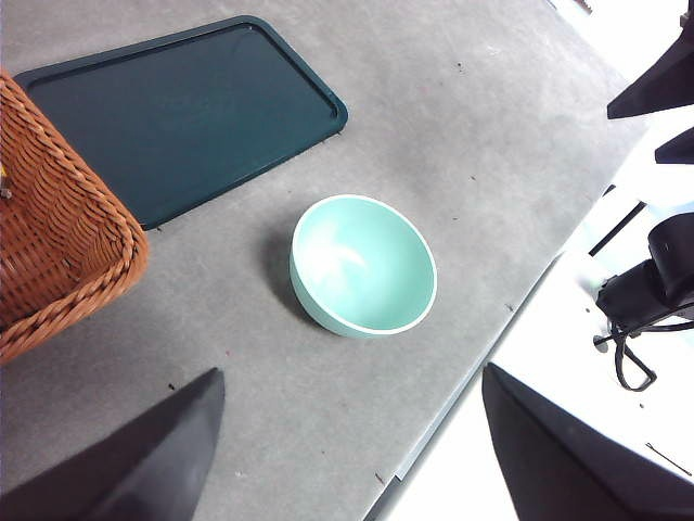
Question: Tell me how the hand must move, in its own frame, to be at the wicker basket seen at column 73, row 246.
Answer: 186 millimetres left, 34 millimetres down, 203 millimetres forward

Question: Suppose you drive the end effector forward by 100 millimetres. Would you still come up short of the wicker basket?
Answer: yes

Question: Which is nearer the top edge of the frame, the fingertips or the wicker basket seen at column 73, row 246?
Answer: the wicker basket seen at column 73, row 246

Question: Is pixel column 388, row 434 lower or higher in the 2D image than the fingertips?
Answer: lower

